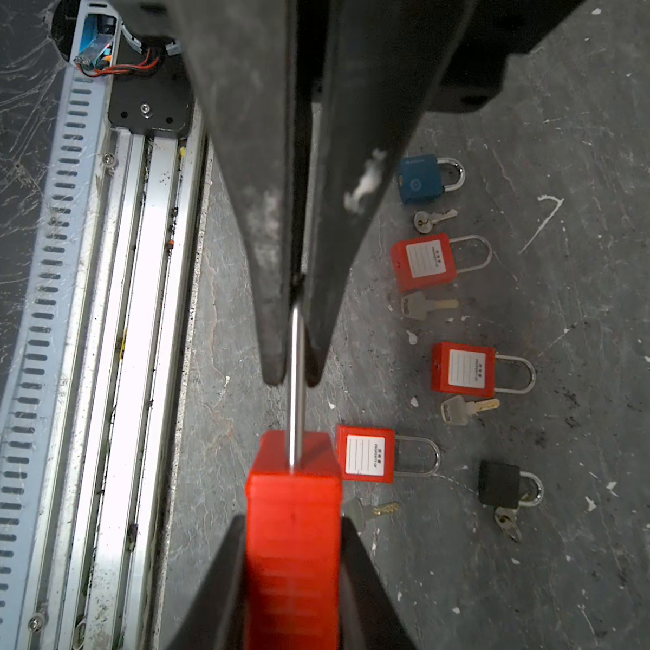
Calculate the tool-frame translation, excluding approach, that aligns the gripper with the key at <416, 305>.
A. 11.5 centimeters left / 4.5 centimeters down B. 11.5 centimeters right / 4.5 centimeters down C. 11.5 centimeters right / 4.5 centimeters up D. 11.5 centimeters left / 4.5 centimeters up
B. 11.5 centimeters right / 4.5 centimeters down
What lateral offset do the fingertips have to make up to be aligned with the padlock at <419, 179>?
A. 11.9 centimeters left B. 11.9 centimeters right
B. 11.9 centimeters right
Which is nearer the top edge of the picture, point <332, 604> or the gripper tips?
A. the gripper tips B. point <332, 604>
A. the gripper tips
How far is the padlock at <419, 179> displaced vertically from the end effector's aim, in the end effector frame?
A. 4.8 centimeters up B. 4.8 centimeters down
A. 4.8 centimeters up
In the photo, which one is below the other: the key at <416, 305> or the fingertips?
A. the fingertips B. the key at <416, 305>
A. the fingertips
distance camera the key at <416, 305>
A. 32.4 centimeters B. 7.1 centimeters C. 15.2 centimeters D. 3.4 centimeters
A. 32.4 centimeters
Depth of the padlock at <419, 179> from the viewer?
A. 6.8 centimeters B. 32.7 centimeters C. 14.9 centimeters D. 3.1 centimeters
B. 32.7 centimeters
